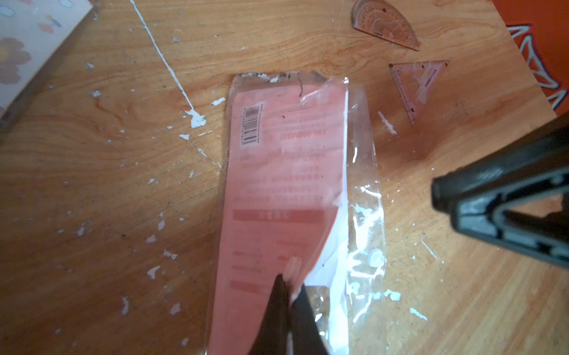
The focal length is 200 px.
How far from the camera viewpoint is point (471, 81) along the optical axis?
0.884ft

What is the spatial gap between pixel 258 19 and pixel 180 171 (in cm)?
14.1

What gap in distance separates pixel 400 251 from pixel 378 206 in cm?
4.0

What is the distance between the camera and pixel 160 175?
0.123m

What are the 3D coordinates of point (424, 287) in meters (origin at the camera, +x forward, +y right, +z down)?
(0.169, 0.117, 0.092)

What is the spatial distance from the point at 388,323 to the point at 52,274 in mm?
209

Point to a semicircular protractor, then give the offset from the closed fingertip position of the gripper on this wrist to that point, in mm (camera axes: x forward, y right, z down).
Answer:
(384, 24), offset (138, 114, -214)

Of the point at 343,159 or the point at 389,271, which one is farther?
the point at 389,271

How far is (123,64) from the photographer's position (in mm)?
130

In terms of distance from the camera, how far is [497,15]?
13.78 inches

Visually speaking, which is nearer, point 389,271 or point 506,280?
point 389,271

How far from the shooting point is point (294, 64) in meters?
0.177

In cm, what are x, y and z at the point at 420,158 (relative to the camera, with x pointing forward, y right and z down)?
(20.2, 13.6, -1.3)

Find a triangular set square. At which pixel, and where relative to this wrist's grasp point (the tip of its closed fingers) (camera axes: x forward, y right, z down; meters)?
[415, 86], offset (0.131, 0.146, -0.142)

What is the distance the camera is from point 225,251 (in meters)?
0.120

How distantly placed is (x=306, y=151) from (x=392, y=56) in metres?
0.186

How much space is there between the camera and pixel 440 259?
0.181 m

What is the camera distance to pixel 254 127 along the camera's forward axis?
135 mm

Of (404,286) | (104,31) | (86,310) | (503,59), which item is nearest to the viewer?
(86,310)
